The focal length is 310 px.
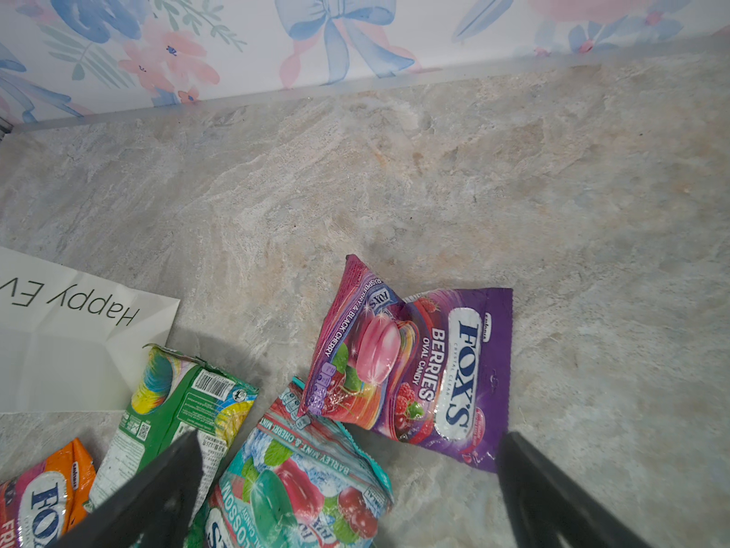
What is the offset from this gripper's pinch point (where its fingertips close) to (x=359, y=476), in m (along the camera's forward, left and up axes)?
(0.126, -0.001, -0.086)

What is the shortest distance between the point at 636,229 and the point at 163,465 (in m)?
0.37

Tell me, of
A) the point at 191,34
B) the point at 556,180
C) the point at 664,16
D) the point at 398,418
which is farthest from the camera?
the point at 191,34

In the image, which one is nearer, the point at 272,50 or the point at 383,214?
the point at 383,214

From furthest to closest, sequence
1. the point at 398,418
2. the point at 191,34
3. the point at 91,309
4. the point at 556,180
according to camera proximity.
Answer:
1. the point at 191,34
2. the point at 556,180
3. the point at 91,309
4. the point at 398,418

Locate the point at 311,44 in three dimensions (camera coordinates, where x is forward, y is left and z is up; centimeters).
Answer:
(39.4, 7.1, 27.9)

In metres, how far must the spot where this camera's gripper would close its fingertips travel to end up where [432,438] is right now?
0.17

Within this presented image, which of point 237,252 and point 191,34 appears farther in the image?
point 191,34

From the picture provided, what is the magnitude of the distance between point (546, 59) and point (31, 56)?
2.341 feet

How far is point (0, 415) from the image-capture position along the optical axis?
1.095 feet

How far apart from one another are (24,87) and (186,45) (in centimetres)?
33.0

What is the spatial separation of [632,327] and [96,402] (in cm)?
48.0

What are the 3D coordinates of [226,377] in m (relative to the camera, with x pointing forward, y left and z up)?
(0.278, 0.130, -0.090)

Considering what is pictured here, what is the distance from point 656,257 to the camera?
10.73 inches

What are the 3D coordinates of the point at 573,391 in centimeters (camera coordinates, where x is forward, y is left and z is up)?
(25.1, -16.4, -8.7)

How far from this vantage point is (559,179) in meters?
0.31

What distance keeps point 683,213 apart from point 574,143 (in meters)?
0.11

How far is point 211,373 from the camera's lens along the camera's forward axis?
278 mm

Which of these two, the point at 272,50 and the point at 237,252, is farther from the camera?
the point at 272,50

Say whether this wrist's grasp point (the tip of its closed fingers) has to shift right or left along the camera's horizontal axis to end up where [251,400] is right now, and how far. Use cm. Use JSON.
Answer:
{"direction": "left", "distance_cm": 9.8}

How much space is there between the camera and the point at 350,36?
383 mm

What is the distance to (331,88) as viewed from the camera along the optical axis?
1.375 ft

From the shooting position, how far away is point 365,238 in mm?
328

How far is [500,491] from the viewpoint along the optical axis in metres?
0.09

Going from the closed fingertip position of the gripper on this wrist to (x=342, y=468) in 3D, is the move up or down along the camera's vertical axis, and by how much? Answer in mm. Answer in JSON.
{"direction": "down", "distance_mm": 83}

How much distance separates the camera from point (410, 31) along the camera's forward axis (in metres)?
0.37

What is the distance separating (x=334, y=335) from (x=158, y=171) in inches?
14.25
